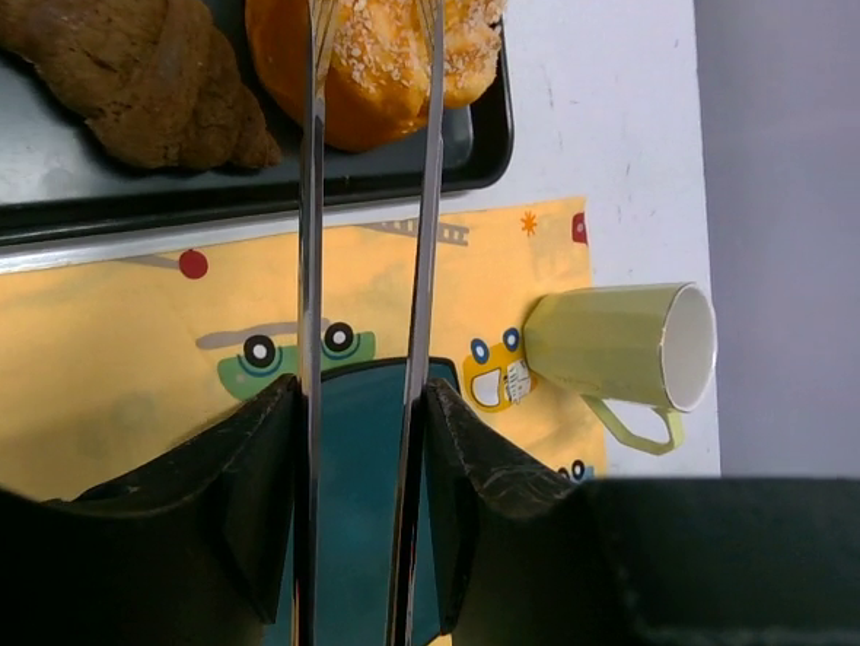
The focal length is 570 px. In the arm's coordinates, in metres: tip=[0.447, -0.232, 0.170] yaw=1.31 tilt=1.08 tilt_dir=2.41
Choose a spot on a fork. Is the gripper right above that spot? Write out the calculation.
Fork: at (303, 531)
Where the gripper would land: (161, 364)
Offset right in the image ~ -0.018 m, after correcting for the viewing angle (in raw pixels, the point is right of the landing spot)
Offset up in the image ~ -0.034 m
Image right, in the arm's axes = (cos(yaw), sin(yaw)) = (cos(1.31), sin(1.31)) = (0.258, 0.966)
Image up, in the arm's axes = (-sin(yaw), cos(yaw)) = (-0.966, 0.258)
Move = offset right * image right + offset up * image up = -0.018 * (0.258, 0.966) + (-0.034) * (-0.966, 0.258) = (0.028, -0.026) m
Goal = tip + move = (0.447, -0.232) + (0.028, -0.026) = (0.475, -0.258) m
Distance to move = sqrt(0.028**2 + (-0.026)**2) = 0.038 m
Lined up (within 0.02 m)? 0.038 >= 0.02, so no
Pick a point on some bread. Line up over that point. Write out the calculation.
Bread: at (379, 72)
Where the gripper would land: (161, 364)
Offset right in the image ~ 0.060 m
Offset up in the image ~ 0.125 m
Image right, in the arm's axes = (cos(yaw), sin(yaw)) = (cos(1.31), sin(1.31)) = (0.258, 0.966)
Image up, in the arm's axes = (-sin(yaw), cos(yaw)) = (-0.966, 0.258)
Move = offset right * image right + offset up * image up = 0.060 * (0.258, 0.966) + 0.125 * (-0.966, 0.258) = (-0.105, 0.090) m
Goal = tip + move = (0.447, -0.232) + (-0.105, 0.090) = (0.342, -0.142) m
Distance to move = sqrt((-0.105)**2 + 0.090**2) = 0.138 m
Lined up before moving (within 0.02 m)? 0.138 >= 0.02, so no
